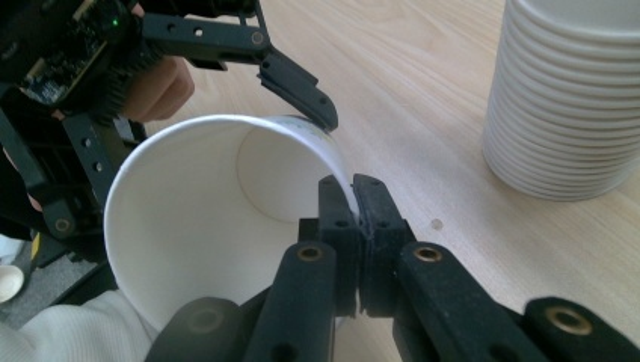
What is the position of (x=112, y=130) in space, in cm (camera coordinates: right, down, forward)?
(-8.5, -2.1, 13.4)

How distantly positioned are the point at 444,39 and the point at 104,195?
0.252 m

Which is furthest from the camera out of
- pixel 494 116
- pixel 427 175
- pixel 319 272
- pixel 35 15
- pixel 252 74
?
pixel 252 74

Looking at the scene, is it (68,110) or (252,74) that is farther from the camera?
(252,74)

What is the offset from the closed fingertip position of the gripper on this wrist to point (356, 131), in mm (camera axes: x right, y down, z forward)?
(18, -41, 123)

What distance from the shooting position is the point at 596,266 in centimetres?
15.1

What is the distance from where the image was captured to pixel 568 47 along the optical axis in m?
0.105

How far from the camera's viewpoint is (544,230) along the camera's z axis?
0.166 m

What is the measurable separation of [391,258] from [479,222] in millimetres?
125

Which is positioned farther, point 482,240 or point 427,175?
point 427,175

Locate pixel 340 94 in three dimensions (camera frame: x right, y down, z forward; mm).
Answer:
(17, -69, 261)

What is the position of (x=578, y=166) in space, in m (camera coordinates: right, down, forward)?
(0.114, -0.006, 0.144)

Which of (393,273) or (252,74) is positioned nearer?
(393,273)

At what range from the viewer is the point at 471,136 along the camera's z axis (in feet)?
0.675

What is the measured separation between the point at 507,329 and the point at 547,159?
12.8 centimetres

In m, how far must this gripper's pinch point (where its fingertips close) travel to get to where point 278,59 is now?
0.065

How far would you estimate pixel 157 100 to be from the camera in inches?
6.34

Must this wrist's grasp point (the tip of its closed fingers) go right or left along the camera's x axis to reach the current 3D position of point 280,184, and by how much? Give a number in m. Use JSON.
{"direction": "left", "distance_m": 0.028}

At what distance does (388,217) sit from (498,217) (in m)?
0.126

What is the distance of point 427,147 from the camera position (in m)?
0.212

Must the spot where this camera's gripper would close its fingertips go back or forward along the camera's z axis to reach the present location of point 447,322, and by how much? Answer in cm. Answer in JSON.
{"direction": "back", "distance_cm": 6.1}

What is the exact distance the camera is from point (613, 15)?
0.093 meters

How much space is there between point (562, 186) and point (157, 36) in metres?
0.193

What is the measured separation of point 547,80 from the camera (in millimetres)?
120

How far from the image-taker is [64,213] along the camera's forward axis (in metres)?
0.121

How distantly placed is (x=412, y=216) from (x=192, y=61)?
0.460 feet

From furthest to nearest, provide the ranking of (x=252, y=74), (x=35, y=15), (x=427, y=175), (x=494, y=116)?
1. (x=252, y=74)
2. (x=427, y=175)
3. (x=494, y=116)
4. (x=35, y=15)
